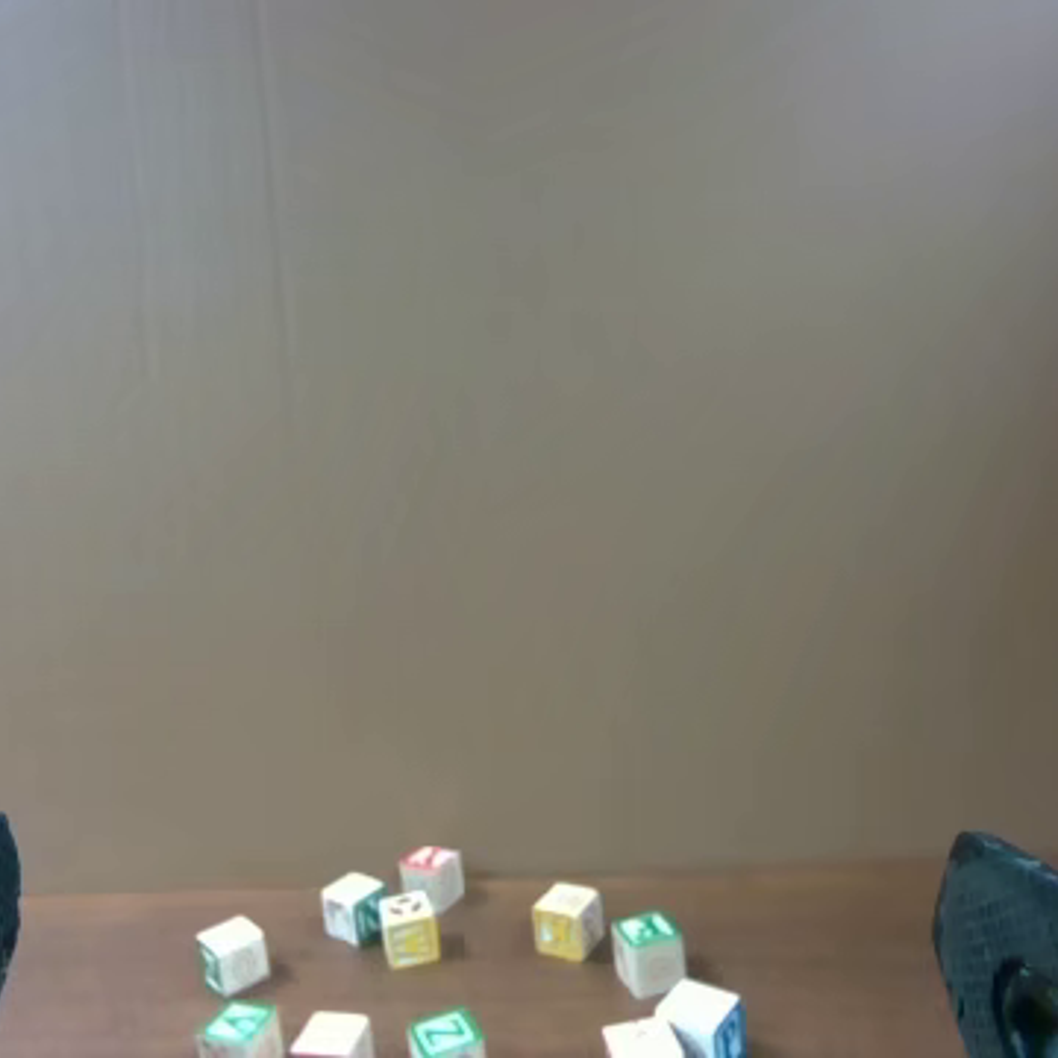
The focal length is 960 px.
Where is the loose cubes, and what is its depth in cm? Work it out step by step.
Pixel: (568, 924)
Endpoints: (567, 883), (567, 959)
Size in the image = 959 − 883 = 76 px
Physical size ≈ 4.2 cm
Distance from the camera = focal length × physical size ÷ size in the image = 960 × 4.2 ÷ 76 = 53.1 cm
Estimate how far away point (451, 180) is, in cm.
60.1
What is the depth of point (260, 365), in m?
0.64
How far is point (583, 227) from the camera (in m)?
0.59
